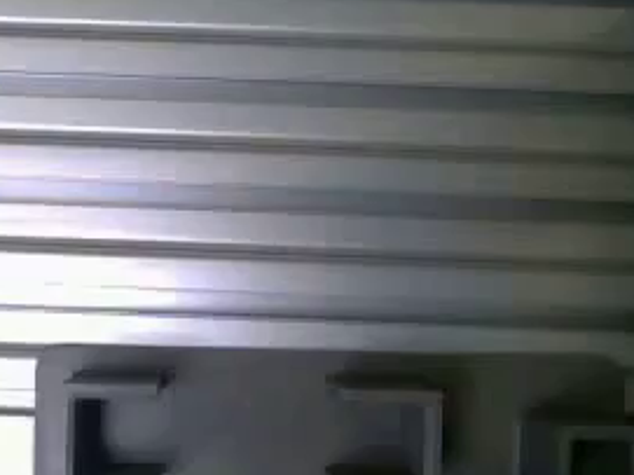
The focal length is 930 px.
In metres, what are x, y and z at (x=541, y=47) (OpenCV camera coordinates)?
(0.081, -0.069, 0.363)

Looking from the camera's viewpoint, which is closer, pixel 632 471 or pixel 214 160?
pixel 632 471

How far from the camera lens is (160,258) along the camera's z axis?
1.117 feet

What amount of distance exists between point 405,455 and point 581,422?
60mm

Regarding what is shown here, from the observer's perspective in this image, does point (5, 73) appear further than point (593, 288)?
No

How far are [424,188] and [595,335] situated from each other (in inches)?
3.31

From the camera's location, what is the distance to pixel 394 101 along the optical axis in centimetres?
35.5

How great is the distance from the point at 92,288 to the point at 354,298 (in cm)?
9.8

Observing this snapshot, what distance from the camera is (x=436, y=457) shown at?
0.31 metres

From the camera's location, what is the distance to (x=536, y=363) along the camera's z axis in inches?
13.90

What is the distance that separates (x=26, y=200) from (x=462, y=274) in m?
0.16

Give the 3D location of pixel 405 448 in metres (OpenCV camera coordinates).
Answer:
(0.031, 0.076, 0.334)

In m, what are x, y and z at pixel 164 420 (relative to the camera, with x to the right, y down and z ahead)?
(-0.056, 0.067, 0.331)

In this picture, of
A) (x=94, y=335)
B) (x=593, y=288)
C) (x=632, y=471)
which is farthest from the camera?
(x=593, y=288)

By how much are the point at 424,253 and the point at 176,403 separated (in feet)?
0.35

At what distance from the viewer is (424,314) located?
13.90 inches

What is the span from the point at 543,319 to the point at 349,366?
2.95 inches

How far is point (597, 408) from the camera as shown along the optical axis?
13.97 inches

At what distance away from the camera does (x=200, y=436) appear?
333mm

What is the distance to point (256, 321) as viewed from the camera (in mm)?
344

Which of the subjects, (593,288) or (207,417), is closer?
(207,417)

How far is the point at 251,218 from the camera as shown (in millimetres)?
346

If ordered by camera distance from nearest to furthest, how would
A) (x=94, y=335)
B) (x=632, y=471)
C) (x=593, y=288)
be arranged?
1. (x=632, y=471)
2. (x=94, y=335)
3. (x=593, y=288)
